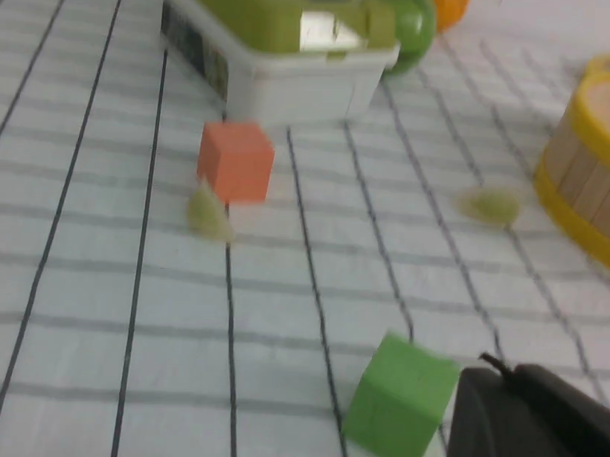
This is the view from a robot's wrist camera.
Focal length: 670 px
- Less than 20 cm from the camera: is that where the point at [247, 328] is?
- no
